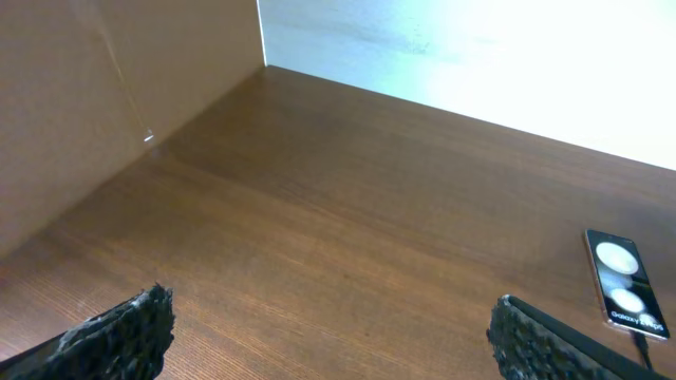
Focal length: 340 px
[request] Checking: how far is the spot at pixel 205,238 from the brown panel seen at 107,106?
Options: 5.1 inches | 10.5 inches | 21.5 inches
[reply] 10.5 inches
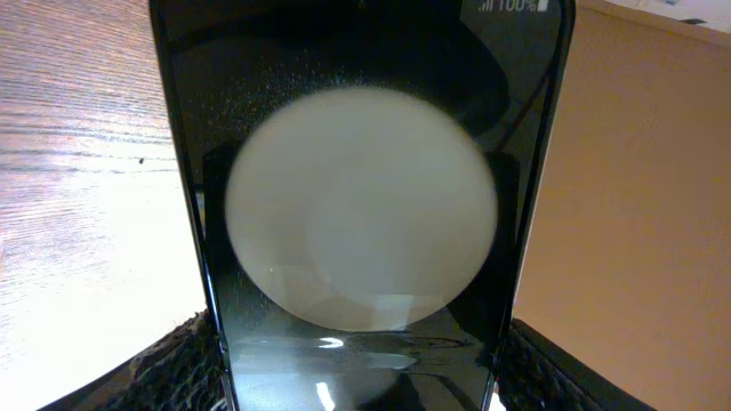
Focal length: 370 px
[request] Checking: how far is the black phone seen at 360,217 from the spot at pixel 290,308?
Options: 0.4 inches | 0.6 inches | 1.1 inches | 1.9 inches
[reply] 1.1 inches
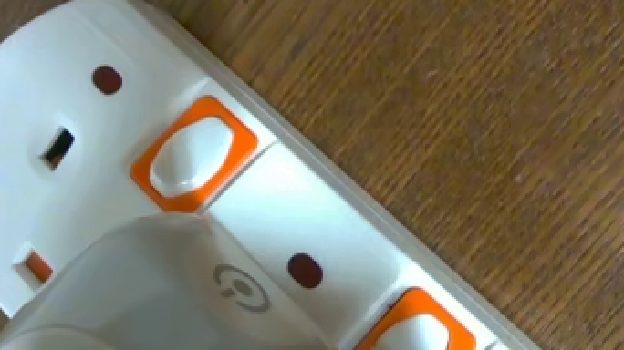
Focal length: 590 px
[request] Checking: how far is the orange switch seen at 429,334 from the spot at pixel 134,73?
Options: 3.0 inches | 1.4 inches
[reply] 3.0 inches
